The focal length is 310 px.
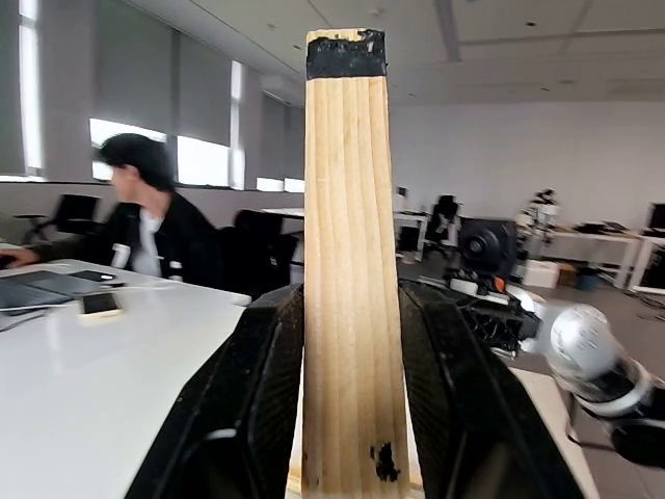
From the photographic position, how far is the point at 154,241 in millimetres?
1097

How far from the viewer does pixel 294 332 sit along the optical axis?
0.081 metres

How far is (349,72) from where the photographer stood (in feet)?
0.342

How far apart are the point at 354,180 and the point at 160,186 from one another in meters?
1.177

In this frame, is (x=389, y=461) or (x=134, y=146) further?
(x=134, y=146)

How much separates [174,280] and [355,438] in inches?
45.98

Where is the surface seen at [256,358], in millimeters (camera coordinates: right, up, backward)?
(-16, -17, -60)

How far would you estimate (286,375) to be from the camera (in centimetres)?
7.0

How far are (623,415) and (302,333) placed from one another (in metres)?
0.368

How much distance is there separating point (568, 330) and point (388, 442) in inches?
11.82

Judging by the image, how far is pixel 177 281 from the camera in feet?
3.256

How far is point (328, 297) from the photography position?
0.090 metres

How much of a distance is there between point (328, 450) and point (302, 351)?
0.086 feet

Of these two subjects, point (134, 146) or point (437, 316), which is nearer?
point (437, 316)

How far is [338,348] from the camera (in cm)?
8.6

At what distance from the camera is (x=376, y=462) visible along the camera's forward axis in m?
0.082

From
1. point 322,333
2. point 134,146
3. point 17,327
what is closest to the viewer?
point 322,333

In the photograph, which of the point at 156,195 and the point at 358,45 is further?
the point at 156,195

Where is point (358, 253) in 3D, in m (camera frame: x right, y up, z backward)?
(0.005, 0.005, -0.092)

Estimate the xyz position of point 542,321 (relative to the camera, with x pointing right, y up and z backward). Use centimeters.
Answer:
(19.7, -5.1, -30.9)

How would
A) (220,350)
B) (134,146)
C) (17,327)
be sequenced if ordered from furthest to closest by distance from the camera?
(134,146)
(17,327)
(220,350)

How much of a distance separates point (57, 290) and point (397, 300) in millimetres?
1062

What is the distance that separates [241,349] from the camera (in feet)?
0.203
